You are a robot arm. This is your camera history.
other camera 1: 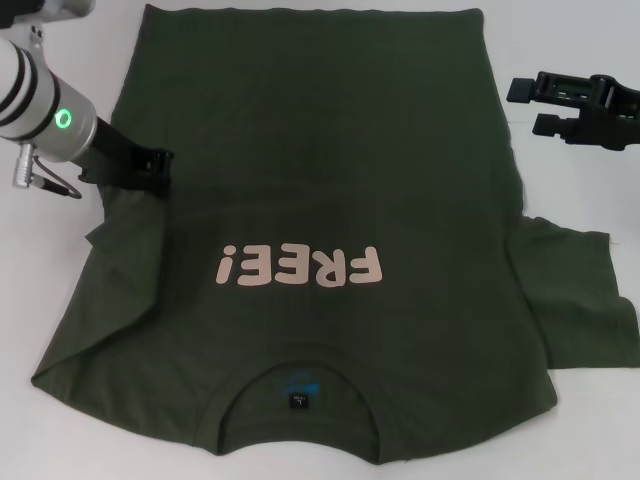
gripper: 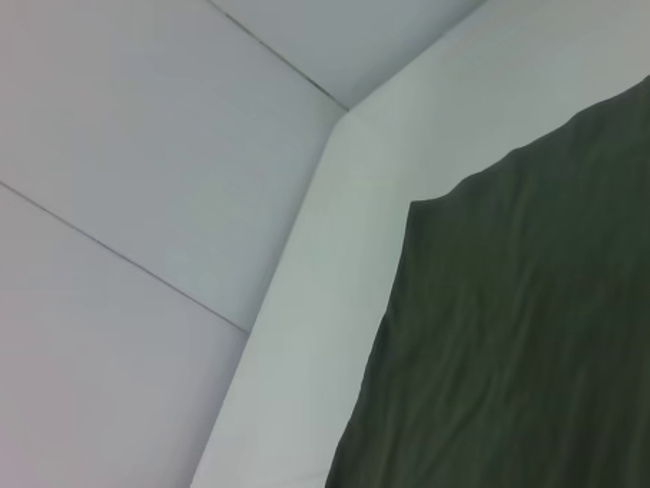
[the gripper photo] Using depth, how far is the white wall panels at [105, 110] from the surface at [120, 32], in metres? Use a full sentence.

The segment joining the white wall panels at [105, 110] and the surface at [120, 32] has a length of 0.107 m.

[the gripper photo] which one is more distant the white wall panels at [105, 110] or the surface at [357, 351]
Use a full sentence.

Between the white wall panels at [105, 110] and the surface at [357, 351], the one lying at greater depth is the white wall panels at [105, 110].

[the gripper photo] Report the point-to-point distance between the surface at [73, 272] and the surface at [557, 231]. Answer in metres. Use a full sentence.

As the crow flies, the surface at [73, 272] to the surface at [557, 231] is 0.547 m.

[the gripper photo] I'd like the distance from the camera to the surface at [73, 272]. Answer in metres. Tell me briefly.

The surface at [73, 272] sits 0.942 m from the camera.

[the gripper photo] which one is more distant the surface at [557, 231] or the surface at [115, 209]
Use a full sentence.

Given the surface at [557, 231] and the surface at [115, 209], the farther one from the lens is the surface at [115, 209].

